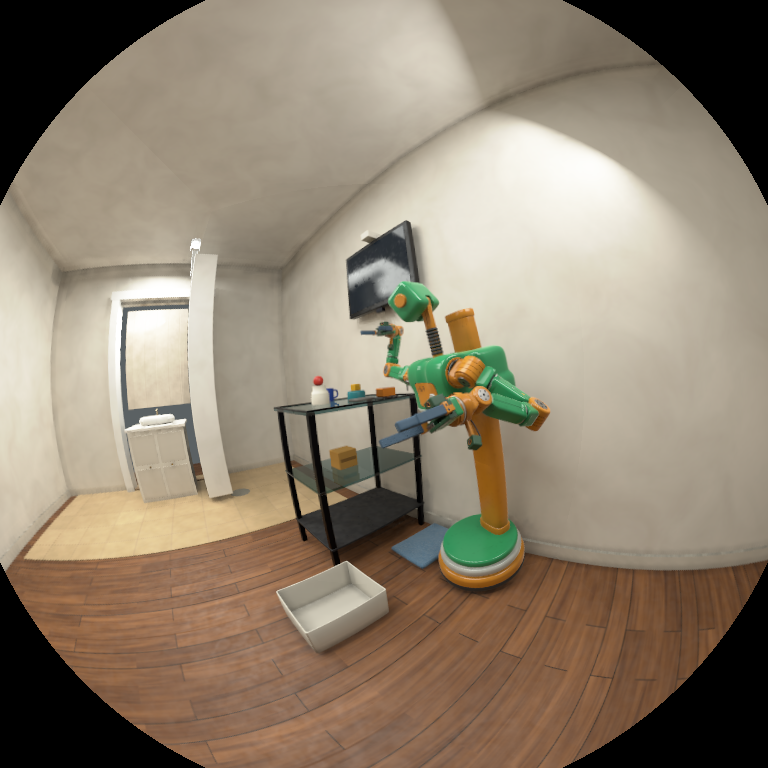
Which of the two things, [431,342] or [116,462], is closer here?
[431,342]

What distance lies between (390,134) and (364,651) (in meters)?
2.698

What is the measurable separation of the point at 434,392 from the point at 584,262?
2.809 ft

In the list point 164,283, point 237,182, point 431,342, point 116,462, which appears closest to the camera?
point 431,342

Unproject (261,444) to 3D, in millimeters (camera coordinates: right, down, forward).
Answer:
(-1522, 752, 2862)

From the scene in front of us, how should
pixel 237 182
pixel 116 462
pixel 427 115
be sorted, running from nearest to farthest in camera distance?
pixel 427 115 → pixel 237 182 → pixel 116 462

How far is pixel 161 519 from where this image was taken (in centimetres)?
129.2

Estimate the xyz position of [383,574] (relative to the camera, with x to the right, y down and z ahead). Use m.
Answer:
(-0.002, 0.945, 1.021)

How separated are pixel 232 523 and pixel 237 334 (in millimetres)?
2164

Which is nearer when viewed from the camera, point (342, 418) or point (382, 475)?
point (382, 475)

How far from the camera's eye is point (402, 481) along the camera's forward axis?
1.664m

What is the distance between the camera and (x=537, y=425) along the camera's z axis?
0.577 m

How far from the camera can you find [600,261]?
0.686m

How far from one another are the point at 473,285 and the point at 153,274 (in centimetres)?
334.5

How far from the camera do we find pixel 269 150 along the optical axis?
109.4 centimetres

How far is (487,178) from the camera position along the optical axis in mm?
975

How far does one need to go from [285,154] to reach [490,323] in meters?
1.782

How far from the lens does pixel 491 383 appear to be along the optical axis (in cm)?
64.7

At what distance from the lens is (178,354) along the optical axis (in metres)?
2.222

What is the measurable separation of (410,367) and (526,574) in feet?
3.645

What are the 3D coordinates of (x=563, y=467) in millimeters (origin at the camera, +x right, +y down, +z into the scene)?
(792, 368, 890)

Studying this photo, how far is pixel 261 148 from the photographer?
1.052 meters
